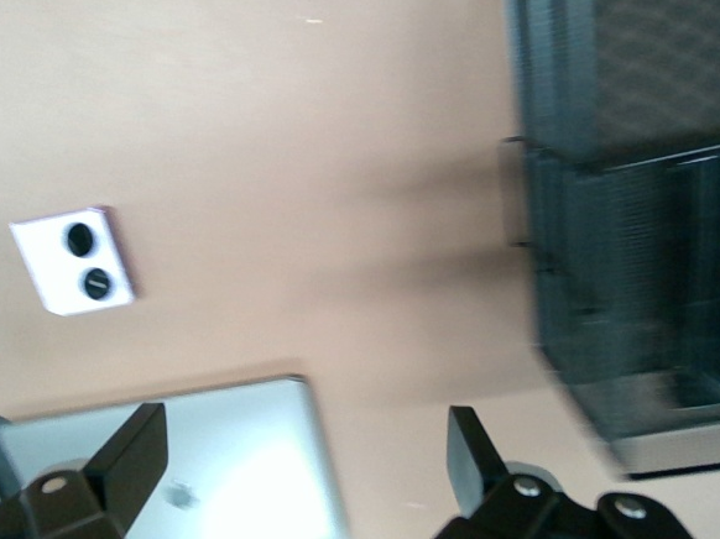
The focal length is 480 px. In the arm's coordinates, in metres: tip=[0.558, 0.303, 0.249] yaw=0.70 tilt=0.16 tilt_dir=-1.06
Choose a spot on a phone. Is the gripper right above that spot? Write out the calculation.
Phone: pixel (72, 261)
Going straight down, the gripper lands at: (336, 232)
Offset right in the image: about -0.230 m
Offset up in the image: about -0.022 m
Image right, in the arm's axes = (cos(yaw), sin(yaw)) = (cos(0.70), sin(0.70)) = (0.765, 0.644)
Image up, in the arm's axes = (-sin(yaw), cos(yaw)) = (-0.644, 0.765)
Move = offset right * image right + offset up * image up = -0.230 * (0.765, 0.644) + (-0.022) * (-0.644, 0.765) = (-0.162, -0.165) m
New position = tip + move = (0.558, 0.303) + (-0.162, -0.165) = (0.396, 0.138) m
Length of the move = sqrt((-0.162)^2 + (-0.165)^2) = 0.231 m
Lined up (within 0.02 m)? 0.231 >= 0.02, so no
